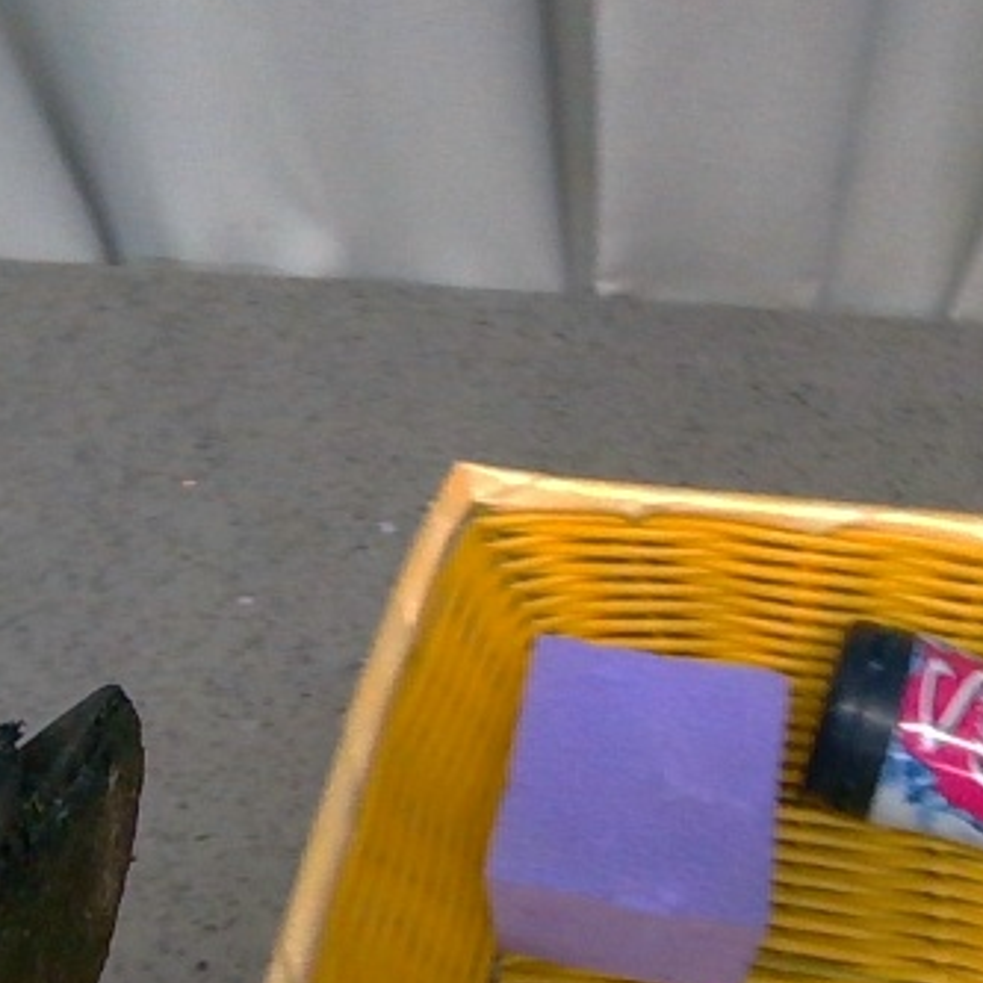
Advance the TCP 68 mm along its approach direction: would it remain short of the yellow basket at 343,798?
yes
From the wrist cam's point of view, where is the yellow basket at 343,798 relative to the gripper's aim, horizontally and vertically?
left by 46 mm and down by 113 mm
